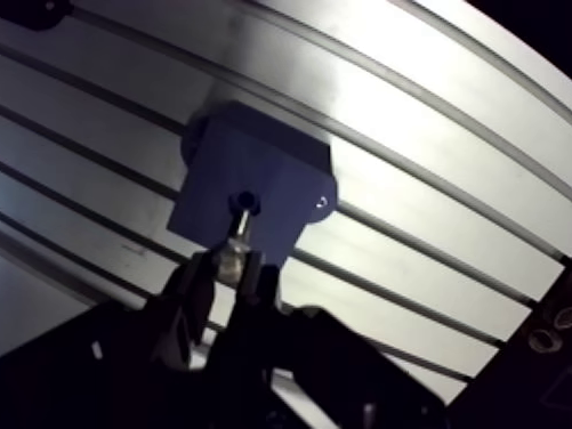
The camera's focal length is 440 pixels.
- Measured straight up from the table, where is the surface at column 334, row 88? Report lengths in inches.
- It's 0.0 in up.
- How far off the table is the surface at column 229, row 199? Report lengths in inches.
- It's 2.7 in up.
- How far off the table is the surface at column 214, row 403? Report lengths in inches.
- It's 9.3 in up.
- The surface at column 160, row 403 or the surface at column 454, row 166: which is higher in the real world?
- It's the surface at column 160, row 403.
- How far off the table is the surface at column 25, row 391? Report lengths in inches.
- It's 9.2 in up.
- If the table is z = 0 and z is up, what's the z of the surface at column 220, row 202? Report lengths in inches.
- It's 2.8 in up.
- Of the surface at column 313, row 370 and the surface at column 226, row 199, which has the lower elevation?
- The surface at column 226, row 199 is lower.
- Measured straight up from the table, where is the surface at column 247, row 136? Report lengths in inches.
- It's 2.7 in up.
